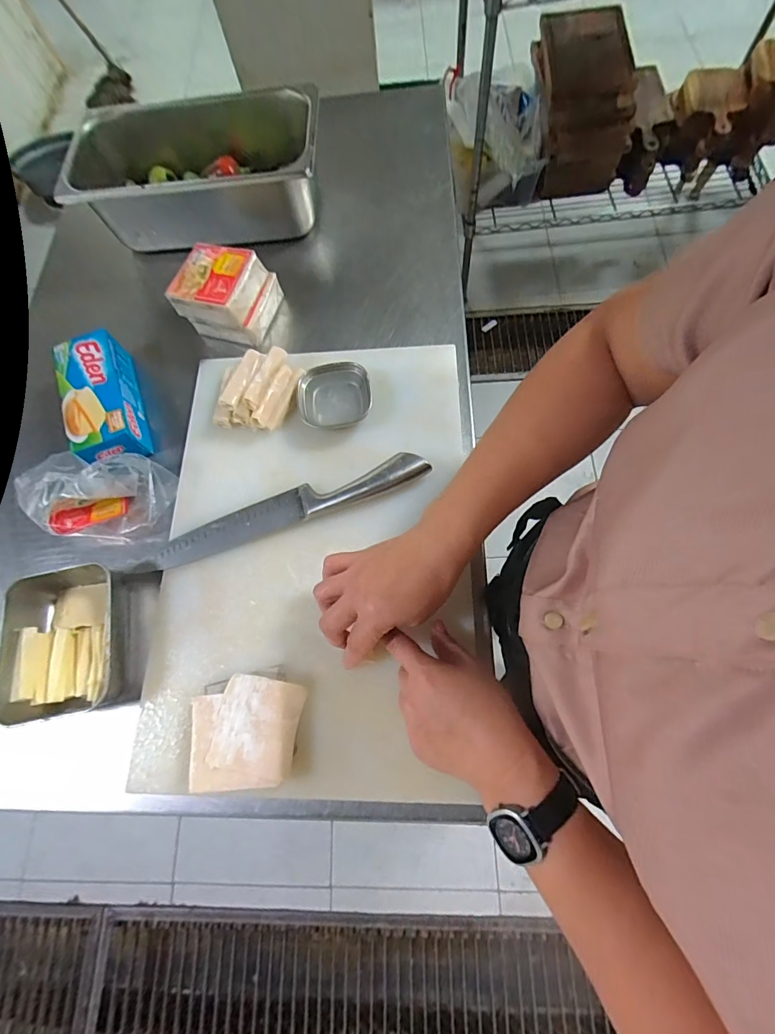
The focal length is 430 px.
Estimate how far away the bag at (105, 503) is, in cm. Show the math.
Edges: (14, 492), (176, 495)
Actual size: about 17.3 cm
Apparent size = sqrt((176 - 14)^2 + (495 - 492)^2) = 162 px
Distance = focal length * actual size / apparent size = 430 * 17.3 / 162 = 45.9 cm
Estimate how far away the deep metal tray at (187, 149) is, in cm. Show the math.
Edges: (56, 184), (315, 163)
Actual size: about 35.1 cm
Apparent size = sqrt((315 - 56)^2 + (184 - 163)^2) = 260 px
Distance = focal length * actual size / apparent size = 430 * 35.1 / 260 = 58.0 cm
